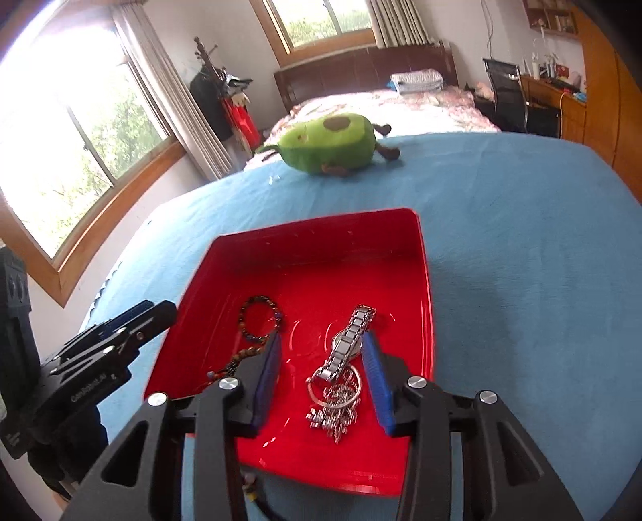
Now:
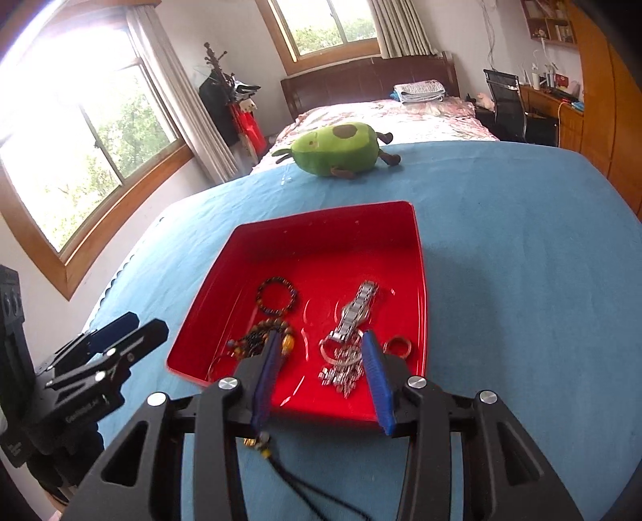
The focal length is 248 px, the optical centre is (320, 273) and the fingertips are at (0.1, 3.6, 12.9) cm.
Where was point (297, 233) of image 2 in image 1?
[281, 244]
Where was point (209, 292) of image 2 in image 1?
[188, 311]
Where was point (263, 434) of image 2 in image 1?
[248, 475]
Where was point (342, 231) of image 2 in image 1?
[333, 241]
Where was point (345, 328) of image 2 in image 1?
[336, 362]
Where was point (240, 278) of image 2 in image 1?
[221, 296]
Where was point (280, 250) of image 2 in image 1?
[264, 263]
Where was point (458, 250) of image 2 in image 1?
[467, 262]
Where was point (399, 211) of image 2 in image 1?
[399, 218]
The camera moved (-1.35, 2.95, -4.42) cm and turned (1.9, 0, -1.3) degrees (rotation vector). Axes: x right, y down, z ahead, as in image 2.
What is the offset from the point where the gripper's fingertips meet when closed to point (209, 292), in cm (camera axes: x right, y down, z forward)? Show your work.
Same point in image 1: (188, 311)
Lens distortion: too large to triangulate
Estimated depth ≈ 29.2 cm
Right of the camera ≈ -14.2 cm
Down from the camera ≈ 2.5 cm
From the fingertips = (right, down, depth) − fingertips = (-14.2, 2.5, 29.2) − (0.1, 3.6, 12.9) = (-14.3, -1.1, 16.3) cm
Between the fingers? no
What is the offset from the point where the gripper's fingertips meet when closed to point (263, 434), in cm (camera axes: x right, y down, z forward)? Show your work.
Same point in image 1: (248, 475)
Lens distortion: too large to triangulate
Estimated depth ≈ 20.1 cm
Right of the camera ≈ -5.6 cm
Down from the camera ≈ 15.9 cm
From the fingertips = (right, down, depth) − fingertips = (-5.6, 15.9, 20.1) − (0.1, 3.6, 12.9) = (-5.7, 12.3, 7.2) cm
Between the fingers? no
